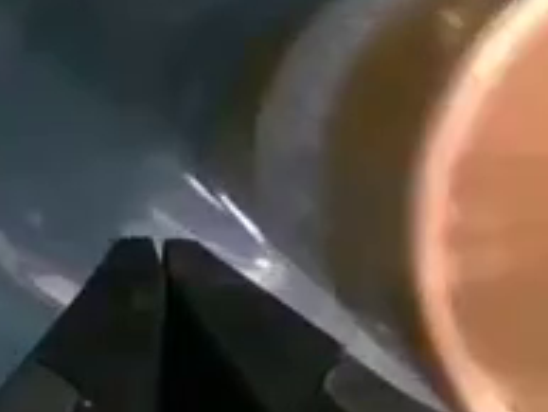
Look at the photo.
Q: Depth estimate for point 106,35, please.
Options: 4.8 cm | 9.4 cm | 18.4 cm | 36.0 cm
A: 18.4 cm
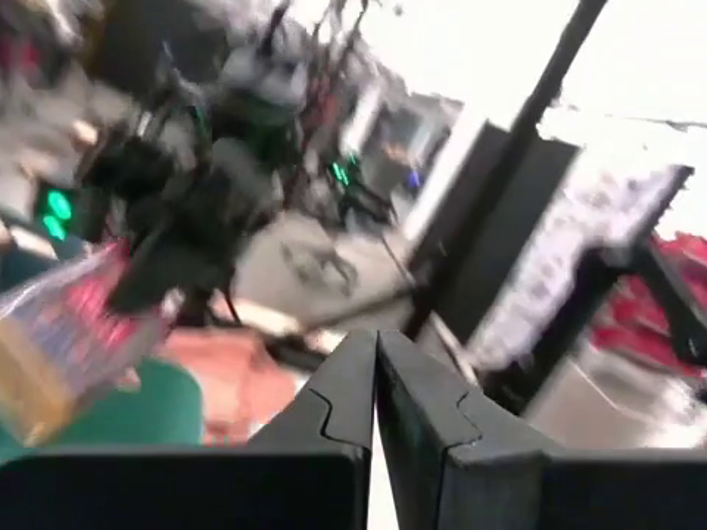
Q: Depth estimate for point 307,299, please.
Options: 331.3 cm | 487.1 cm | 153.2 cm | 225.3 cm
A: 331.3 cm
